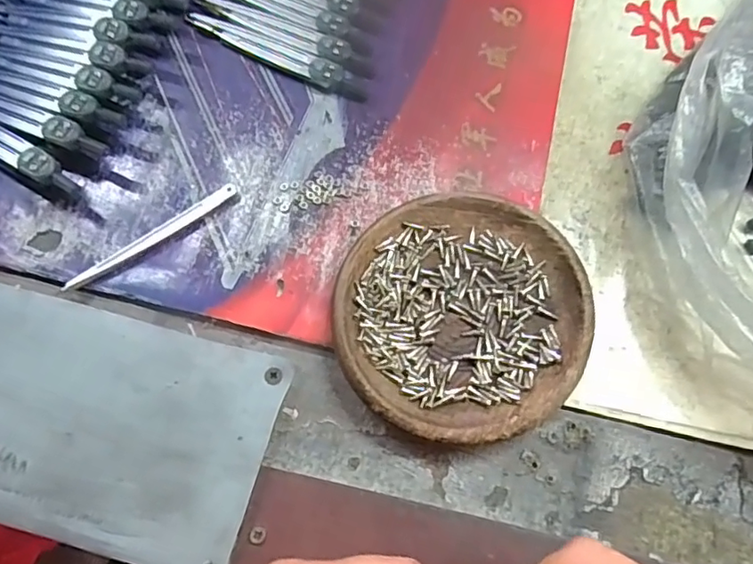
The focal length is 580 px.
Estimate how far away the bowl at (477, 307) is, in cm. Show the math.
Edges: (330, 320), (595, 320)
Actual size ≈ 12.2 cm
Apparent size = 595 − 330 = 265 px
Distance from the camera = focal length × actual size / apparent size = 580 × 12.2 / 265 = 26.7 cm
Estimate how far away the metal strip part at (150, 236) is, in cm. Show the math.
Edges: (63, 292), (236, 187)
Actual size ≈ 9.8 cm
Apparent size = √((236 − 63)² + (292 − 187)²) = 202 px
Distance from the camera = focal length × actual size / apparent size = 580 × 9.8 / 202 = 28.1 cm
